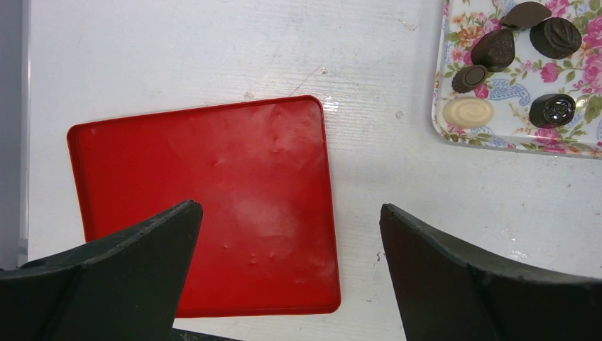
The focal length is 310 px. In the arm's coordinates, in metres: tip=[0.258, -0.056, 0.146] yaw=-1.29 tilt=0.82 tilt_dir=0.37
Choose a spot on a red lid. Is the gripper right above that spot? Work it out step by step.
Red lid: at (235, 156)
Spot straight below the gripper: (309, 183)
Error right in the image ≈ -0.070 m
Error up in the image ≈ 0.024 m
Image right, in the arm's axes = (cos(yaw), sin(yaw)) = (cos(-1.29), sin(-1.29)) = (0.277, -0.961)
Image up, in the arm's axes = (-sin(yaw), cos(yaw)) = (0.961, 0.277)
Move = error right × image right + error up × image up = -0.070 × (0.277, -0.961) + 0.024 × (0.961, 0.277) = (0.004, 0.074) m
Target = tip + move = (0.258, -0.056) + (0.004, 0.074) = (0.262, 0.018) m
Length of the move = √(0.004² + 0.074²) = 0.074 m
Lined up (within 0.02 m)? 0.074 ≥ 0.02, so no
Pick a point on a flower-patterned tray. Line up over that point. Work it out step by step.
Flower-patterned tray: at (538, 76)
Spot straight below the gripper: (309, 183)
Error right in the image ≈ 0.191 m
Error up in the image ≈ 0.092 m
Image right, in the arm's axes = (cos(yaw), sin(yaw)) = (cos(-1.29), sin(-1.29)) = (0.277, -0.961)
Image up, in the arm's axes = (-sin(yaw), cos(yaw)) = (0.961, 0.277)
Move = error right × image right + error up × image up = 0.191 × (0.277, -0.961) + 0.092 × (0.961, 0.277) = (0.141, -0.158) m
Target = tip + move = (0.258, -0.056) + (0.141, -0.158) = (0.399, -0.214) m
Length of the move = √(0.141² + (-0.158)²) = 0.212 m
Lined up before moving (within 0.02 m)? 0.212 ≥ 0.02, so no
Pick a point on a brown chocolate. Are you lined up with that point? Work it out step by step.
Brown chocolate: at (469, 78)
Spot straight below the gripper: (309, 183)
Error right in the image ≈ 0.131 m
Error up in the image ≈ 0.088 m
Image right, in the arm's axes = (cos(yaw), sin(yaw)) = (cos(-1.29), sin(-1.29)) = (0.277, -0.961)
Image up, in the arm's axes = (-sin(yaw), cos(yaw)) = (0.961, 0.277)
Move = error right × image right + error up × image up = 0.131 × (0.277, -0.961) + 0.088 × (0.961, 0.277) = (0.121, -0.102) m
Target = tip + move = (0.258, -0.056) + (0.121, -0.102) = (0.379, -0.158) m
Length of the move = √(0.121² + (-0.102)²) = 0.158 m
Lined up (within 0.02 m)? 0.158 ≥ 0.02, so no
